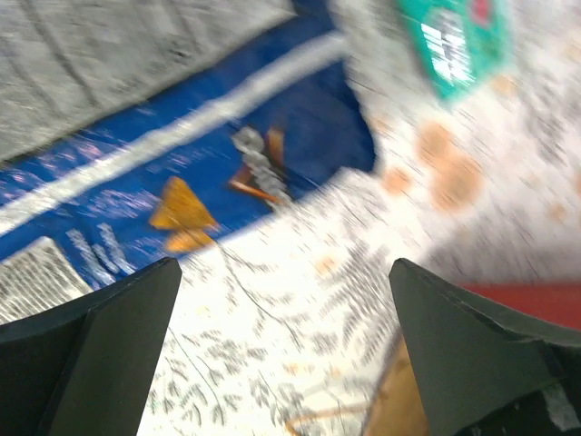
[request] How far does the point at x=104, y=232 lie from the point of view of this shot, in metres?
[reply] Depth: 0.189 m.
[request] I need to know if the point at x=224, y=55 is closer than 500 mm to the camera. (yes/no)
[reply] Yes.
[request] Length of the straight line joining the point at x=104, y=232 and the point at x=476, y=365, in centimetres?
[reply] Just about 18.2 cm.
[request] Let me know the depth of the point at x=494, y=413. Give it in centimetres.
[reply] Estimated at 7.8 cm.
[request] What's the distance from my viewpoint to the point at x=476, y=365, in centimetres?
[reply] Roughly 8.5 cm.
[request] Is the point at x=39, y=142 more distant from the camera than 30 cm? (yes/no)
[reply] No.
